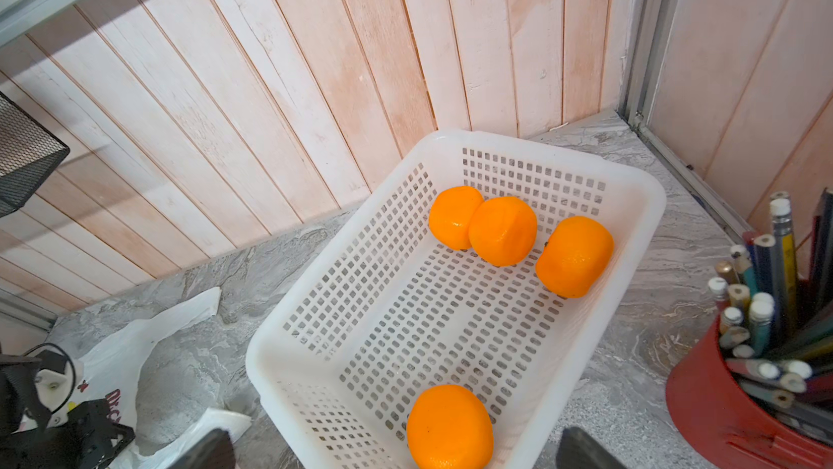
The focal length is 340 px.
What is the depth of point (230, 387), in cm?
43.9
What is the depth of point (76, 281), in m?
0.71
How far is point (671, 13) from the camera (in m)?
0.39
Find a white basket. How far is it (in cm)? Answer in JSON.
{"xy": [300, 324], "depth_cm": 36.6}
